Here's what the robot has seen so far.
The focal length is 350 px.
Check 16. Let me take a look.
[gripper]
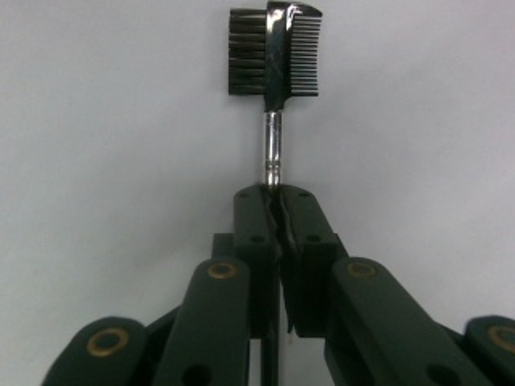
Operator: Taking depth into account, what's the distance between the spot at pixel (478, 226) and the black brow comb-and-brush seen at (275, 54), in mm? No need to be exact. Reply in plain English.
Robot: I'd say 90 mm.
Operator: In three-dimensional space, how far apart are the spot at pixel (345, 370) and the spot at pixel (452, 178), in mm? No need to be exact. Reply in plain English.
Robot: I'd say 77 mm.
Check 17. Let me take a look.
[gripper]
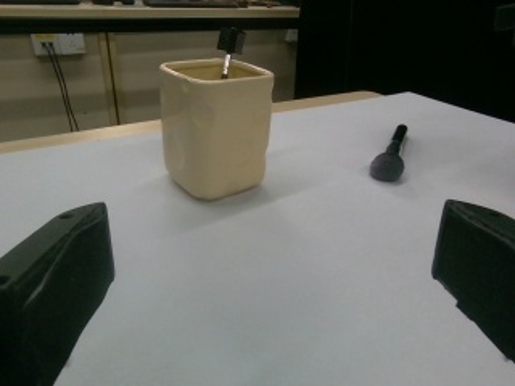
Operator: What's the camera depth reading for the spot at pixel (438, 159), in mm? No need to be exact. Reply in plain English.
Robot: 438 mm.
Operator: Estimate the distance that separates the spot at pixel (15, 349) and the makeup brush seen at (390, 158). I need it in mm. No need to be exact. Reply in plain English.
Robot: I'd say 369 mm.
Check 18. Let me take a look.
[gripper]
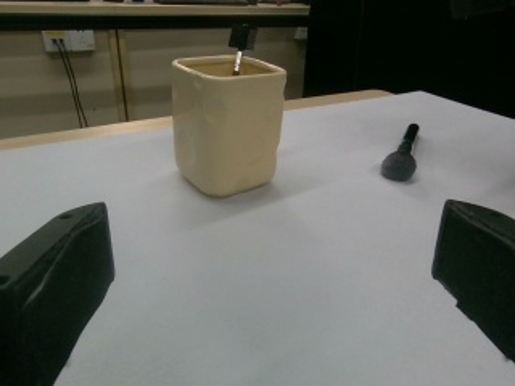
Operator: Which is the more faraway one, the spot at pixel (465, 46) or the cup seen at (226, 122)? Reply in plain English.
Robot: Looks like the spot at pixel (465, 46).
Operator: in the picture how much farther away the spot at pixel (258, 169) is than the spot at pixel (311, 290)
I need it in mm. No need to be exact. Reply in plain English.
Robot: Estimated 88 mm.
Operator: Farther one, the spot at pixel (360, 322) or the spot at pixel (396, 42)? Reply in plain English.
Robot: The spot at pixel (396, 42) is deeper.
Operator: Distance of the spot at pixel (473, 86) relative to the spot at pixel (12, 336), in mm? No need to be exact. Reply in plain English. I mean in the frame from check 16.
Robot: It's about 165 mm.
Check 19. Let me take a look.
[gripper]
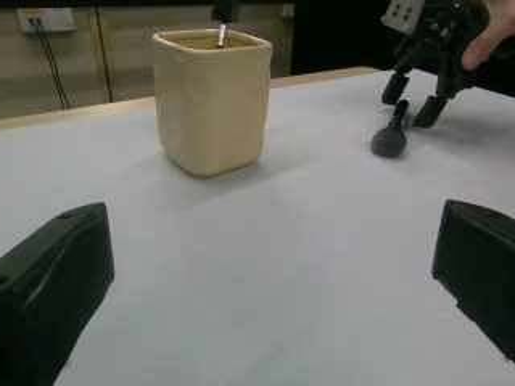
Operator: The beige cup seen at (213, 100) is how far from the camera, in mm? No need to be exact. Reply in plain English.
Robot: Maybe 265 mm.
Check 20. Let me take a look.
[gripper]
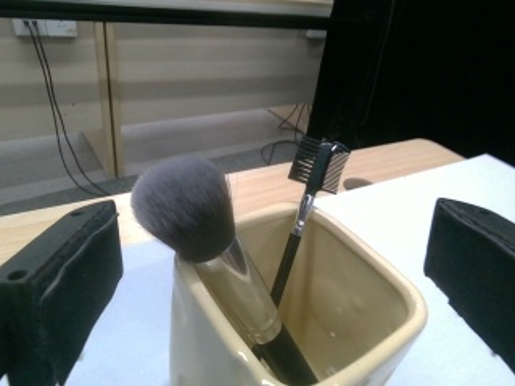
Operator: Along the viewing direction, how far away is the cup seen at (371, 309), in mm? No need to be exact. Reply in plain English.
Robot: It's 161 mm away.
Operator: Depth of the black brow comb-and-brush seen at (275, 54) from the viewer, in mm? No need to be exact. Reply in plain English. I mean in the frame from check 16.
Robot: It's 82 mm away.
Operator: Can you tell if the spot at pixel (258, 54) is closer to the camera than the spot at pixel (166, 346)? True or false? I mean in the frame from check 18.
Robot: False
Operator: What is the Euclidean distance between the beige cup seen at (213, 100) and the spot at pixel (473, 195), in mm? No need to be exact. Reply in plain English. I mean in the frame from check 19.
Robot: Just about 245 mm.
